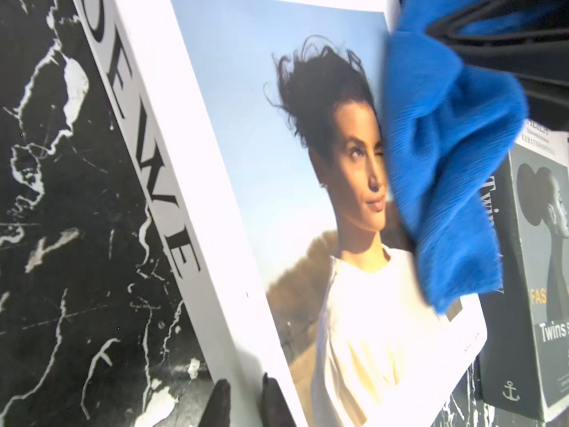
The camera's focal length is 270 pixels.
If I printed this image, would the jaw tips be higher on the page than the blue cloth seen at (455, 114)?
no
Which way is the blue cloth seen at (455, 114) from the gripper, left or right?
right
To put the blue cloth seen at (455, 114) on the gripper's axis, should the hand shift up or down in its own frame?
up
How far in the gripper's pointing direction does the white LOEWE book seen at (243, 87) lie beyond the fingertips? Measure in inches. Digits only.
2.6
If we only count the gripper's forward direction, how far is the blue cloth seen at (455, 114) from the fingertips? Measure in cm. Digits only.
10.4
